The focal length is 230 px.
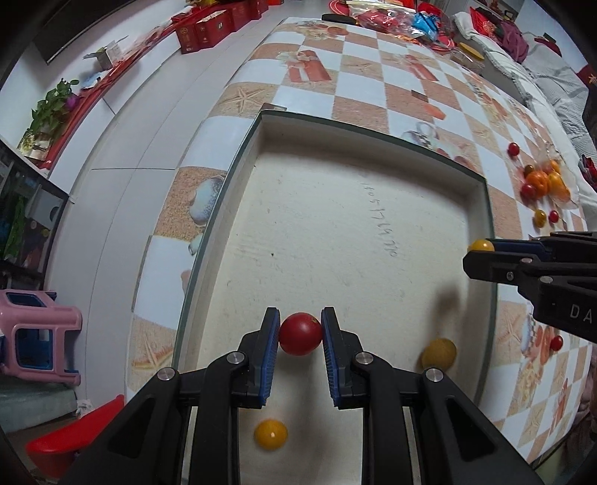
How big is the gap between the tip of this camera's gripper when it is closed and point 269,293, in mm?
32

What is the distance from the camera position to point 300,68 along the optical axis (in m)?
0.226

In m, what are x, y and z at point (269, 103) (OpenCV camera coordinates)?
(-0.033, -0.159, 0.203)

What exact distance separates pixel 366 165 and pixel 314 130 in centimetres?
5.3

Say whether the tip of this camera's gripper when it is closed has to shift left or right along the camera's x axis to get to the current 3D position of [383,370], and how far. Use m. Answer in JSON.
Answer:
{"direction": "right", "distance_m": 0.028}

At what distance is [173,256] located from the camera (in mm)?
157

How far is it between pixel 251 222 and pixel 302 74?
21.3cm

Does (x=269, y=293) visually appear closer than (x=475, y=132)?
Yes

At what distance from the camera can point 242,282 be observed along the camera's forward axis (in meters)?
0.155

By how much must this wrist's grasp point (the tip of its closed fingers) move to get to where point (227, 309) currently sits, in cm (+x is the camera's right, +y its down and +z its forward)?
(-5.0, 0.3, 1.9)

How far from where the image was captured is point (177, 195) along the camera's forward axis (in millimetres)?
169

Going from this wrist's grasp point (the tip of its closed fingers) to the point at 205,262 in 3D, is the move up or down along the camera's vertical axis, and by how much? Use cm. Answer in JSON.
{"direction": "up", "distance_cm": 3.0}

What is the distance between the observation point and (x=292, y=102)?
0.207m

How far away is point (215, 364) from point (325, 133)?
17.6cm

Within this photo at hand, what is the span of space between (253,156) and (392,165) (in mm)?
121

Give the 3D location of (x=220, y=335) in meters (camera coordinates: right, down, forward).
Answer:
(-0.055, 0.056, 0.145)

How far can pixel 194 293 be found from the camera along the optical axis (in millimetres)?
125

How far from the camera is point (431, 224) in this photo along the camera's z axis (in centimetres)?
17.3

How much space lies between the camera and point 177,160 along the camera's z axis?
0.836 meters

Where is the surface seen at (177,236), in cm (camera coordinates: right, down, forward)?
(-9.6, -1.4, 16.1)

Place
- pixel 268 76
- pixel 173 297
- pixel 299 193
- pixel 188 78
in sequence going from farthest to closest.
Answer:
pixel 188 78 > pixel 268 76 > pixel 299 193 > pixel 173 297

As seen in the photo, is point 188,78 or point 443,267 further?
point 188,78

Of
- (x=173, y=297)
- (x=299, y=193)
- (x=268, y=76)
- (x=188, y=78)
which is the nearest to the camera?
(x=173, y=297)

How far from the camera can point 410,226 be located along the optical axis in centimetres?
17.0

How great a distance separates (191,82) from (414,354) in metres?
1.581

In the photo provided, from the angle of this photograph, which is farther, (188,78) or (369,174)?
(188,78)

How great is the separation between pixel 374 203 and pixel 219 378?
0.161 metres
